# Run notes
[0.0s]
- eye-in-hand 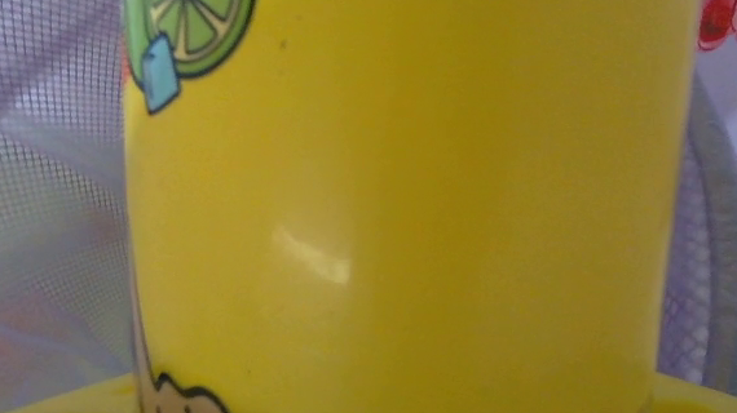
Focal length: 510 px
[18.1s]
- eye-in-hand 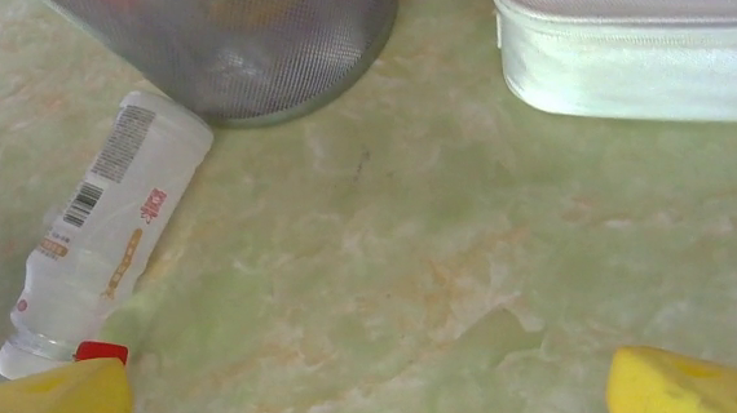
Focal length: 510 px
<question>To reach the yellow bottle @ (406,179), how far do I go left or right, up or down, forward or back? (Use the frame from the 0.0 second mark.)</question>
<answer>Right by 0.1 in, up by 2.0 in, back by 1.0 in</answer>
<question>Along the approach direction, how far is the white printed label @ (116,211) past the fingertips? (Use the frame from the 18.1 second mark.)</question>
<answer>Roughly 8.4 in</answer>
